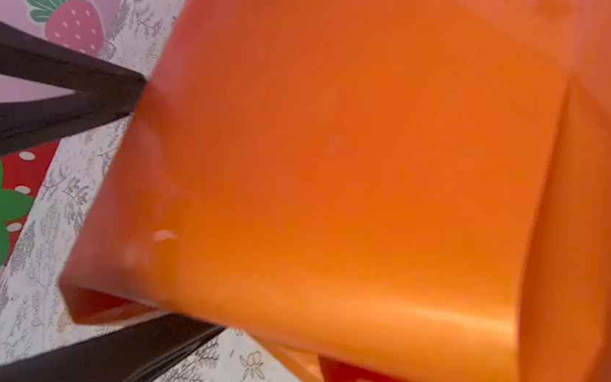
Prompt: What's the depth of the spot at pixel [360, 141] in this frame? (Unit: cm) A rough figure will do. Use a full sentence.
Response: Measured from the camera, the spot at pixel [360, 141] is 8 cm away.

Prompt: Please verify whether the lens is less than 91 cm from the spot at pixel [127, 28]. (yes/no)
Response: Yes

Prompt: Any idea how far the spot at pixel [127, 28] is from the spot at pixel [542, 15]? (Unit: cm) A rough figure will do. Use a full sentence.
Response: In the real scene, the spot at pixel [127, 28] and the spot at pixel [542, 15] are separated by 50 cm, point to point.

